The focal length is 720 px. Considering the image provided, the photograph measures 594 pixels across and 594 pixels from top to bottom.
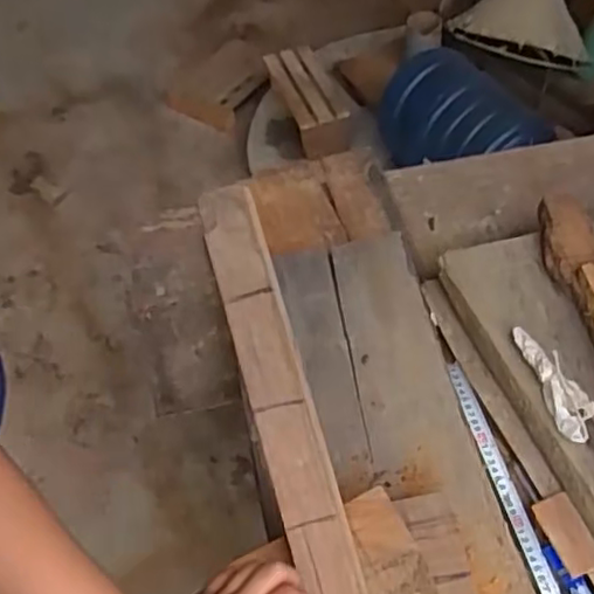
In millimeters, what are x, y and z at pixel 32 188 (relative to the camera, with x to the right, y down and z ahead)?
(-693, -275, 2058)

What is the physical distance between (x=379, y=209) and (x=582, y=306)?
1.019ft

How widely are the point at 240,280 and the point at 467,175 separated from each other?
1.595 ft

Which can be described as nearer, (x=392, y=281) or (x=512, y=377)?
(x=512, y=377)

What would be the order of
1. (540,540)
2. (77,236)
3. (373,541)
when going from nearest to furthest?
(373,541) < (540,540) < (77,236)

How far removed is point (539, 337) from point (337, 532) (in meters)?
0.34

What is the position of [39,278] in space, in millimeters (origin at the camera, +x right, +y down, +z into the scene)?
(-643, -36, 1921)

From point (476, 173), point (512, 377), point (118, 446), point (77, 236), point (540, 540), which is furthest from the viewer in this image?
point (77, 236)

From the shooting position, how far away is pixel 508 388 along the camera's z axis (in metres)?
0.74

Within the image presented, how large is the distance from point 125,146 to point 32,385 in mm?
861

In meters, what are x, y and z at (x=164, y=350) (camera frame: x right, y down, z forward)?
(-0.153, 0.065, 0.861)

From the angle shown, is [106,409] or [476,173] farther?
[106,409]

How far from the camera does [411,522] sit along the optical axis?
2.042 feet

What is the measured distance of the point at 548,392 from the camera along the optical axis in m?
0.71

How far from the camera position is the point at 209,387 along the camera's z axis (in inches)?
32.83

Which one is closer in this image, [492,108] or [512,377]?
[512,377]

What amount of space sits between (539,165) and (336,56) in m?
1.34

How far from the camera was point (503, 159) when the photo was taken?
3.330ft

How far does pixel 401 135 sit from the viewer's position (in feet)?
5.75

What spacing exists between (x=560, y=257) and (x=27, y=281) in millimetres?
1493

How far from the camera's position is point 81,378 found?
1.67m

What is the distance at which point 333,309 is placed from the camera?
838mm

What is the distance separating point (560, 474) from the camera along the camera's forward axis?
0.68m
